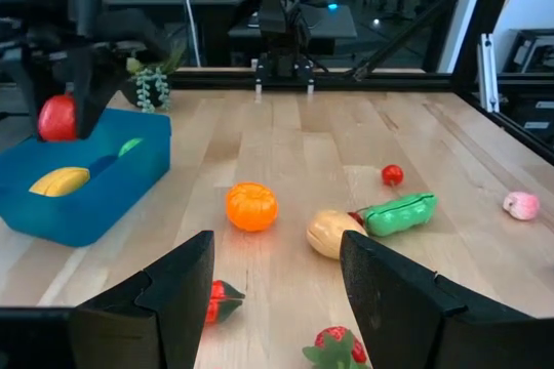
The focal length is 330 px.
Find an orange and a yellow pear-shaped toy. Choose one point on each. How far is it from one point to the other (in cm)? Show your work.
Orange: at (251, 204), depth ≈ 31.5 cm
Yellow pear-shaped toy: at (331, 221), depth ≈ 29.3 cm
Offset in the image plane ≈ 7.2 cm
Depth offset = 31.5 − 29.3 = 2.2 cm
Distance = √(offset in the image plane² + depth offset²) = √(7.2² + 2.2²) = 7.5 cm
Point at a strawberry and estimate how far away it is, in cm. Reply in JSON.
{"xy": [335, 353], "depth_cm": 20.5}
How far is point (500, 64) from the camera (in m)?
2.943
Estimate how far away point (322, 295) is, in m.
0.270
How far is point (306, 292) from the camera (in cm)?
27.3
